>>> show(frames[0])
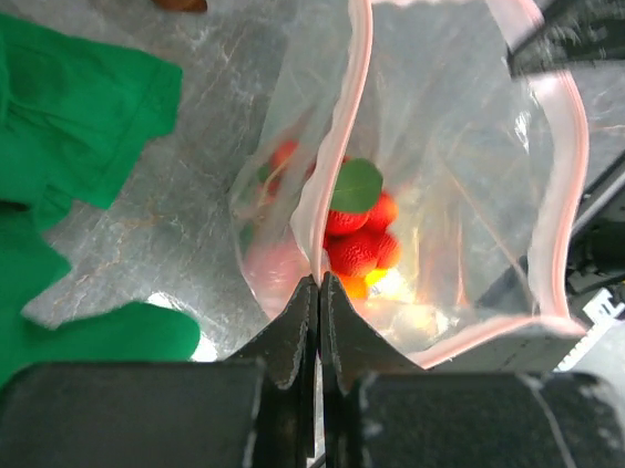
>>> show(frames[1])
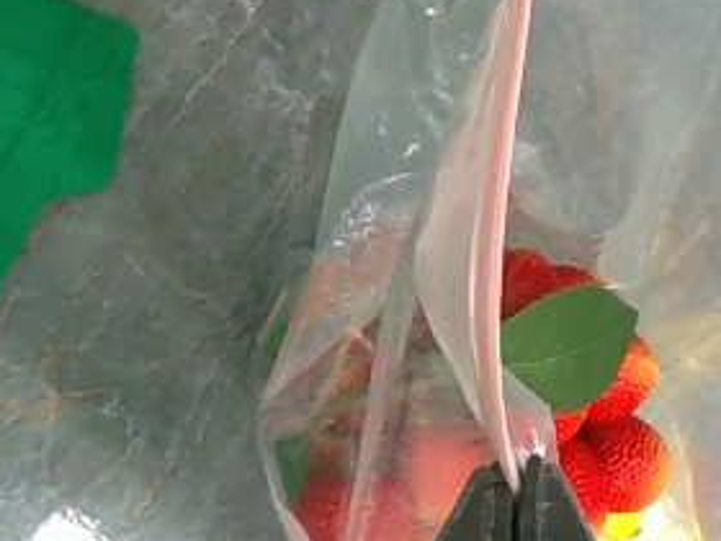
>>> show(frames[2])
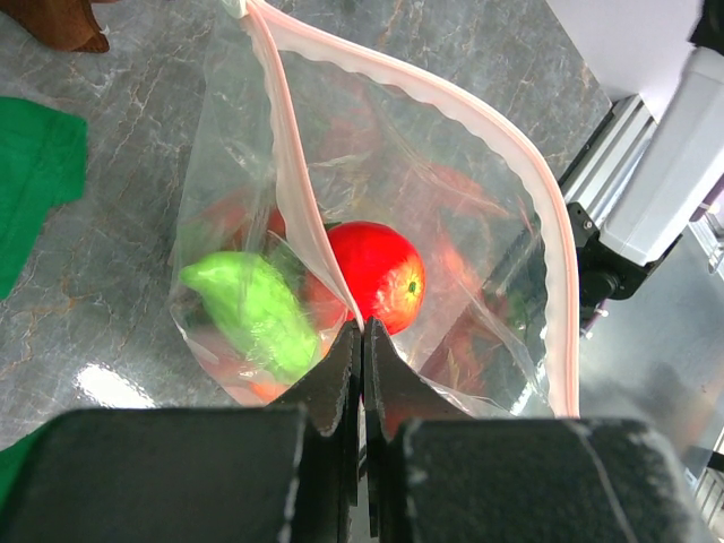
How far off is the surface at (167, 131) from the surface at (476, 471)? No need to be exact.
17 inches.
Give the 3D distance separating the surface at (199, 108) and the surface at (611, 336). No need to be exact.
23 inches.
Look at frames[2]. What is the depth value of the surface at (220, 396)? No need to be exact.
16 inches.
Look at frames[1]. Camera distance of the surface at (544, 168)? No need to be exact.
17 inches.
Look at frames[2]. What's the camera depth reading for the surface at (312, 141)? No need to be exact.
17 inches.
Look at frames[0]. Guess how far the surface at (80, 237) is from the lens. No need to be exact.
16 inches.
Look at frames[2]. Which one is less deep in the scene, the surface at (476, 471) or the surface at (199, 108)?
The surface at (476, 471).
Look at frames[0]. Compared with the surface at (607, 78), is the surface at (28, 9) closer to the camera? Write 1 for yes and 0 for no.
1
